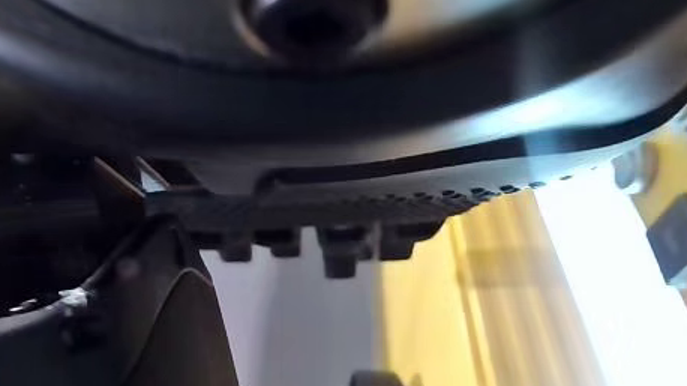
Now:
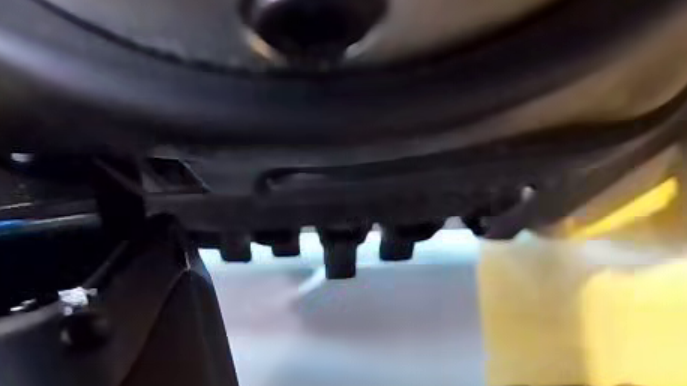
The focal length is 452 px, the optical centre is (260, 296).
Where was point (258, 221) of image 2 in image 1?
on the gripper
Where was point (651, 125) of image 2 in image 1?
on the gripper
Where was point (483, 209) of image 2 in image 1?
on the gripper
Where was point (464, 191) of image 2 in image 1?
on the gripper
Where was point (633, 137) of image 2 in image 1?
on the gripper
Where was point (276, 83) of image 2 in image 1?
on the gripper
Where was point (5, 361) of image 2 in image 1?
on the gripper
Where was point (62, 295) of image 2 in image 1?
on the gripper
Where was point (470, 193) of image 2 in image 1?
on the gripper
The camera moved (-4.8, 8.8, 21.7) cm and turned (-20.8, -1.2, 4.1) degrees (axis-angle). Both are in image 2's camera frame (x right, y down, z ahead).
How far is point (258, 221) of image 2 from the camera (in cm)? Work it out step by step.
In image 1: it moves with the camera, so can't triangulate
Estimated depth ≈ 9.6 cm
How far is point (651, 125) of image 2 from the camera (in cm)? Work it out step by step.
In image 1: it moves with the camera, so can't triangulate
Estimated depth ≈ 7.1 cm
